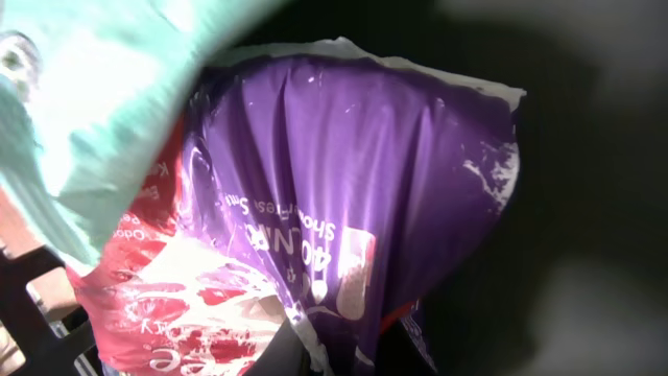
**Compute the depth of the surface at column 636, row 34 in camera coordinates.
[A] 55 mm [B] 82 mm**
B

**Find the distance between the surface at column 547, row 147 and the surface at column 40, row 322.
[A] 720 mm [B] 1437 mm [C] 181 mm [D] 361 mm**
C

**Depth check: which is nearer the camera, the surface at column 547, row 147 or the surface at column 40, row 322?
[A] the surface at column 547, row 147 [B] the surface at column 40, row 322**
A

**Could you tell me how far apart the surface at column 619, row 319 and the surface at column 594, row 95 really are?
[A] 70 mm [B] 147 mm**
A

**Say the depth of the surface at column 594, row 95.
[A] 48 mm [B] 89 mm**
B

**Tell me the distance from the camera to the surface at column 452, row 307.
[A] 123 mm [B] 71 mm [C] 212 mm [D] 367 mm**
A

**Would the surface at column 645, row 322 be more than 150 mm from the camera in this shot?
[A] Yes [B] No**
B

